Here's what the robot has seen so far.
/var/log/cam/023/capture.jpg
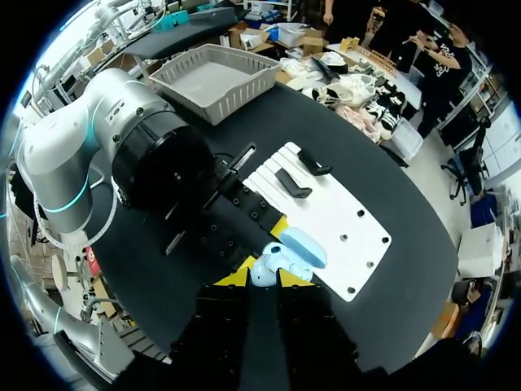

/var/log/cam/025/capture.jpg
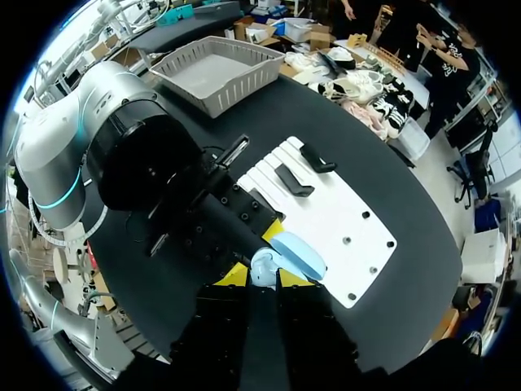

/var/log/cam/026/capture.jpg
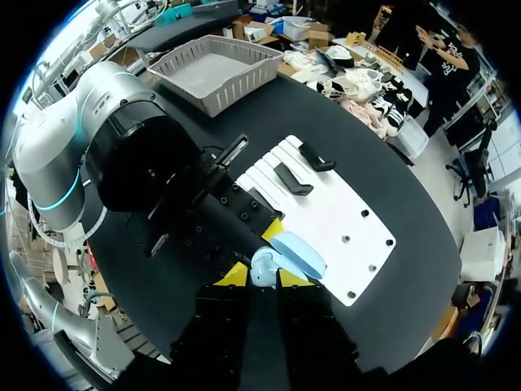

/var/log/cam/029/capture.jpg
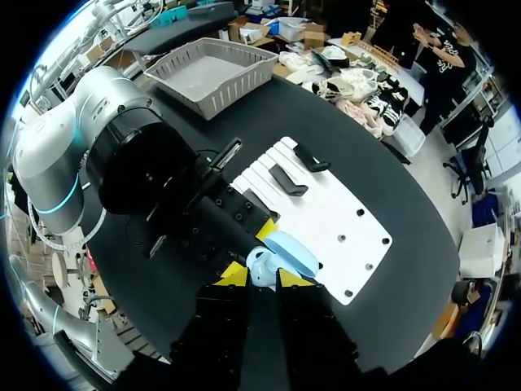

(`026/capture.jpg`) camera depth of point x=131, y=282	0.25 metres.
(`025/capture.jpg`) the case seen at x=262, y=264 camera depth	0.11 metres.
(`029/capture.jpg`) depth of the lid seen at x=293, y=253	0.11 metres.
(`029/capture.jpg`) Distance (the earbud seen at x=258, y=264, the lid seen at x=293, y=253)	0.03 metres.
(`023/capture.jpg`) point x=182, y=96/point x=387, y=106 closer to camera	Point x=182, y=96.
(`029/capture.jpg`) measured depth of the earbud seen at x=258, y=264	0.12 metres.
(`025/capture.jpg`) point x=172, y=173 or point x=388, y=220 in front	Point x=172, y=173.
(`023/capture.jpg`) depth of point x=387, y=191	0.32 metres.
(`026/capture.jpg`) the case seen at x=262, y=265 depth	0.11 metres.
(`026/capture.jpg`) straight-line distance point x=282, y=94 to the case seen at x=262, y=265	0.39 metres.
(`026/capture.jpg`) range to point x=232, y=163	0.30 metres.
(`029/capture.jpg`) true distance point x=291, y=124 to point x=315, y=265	0.31 metres.
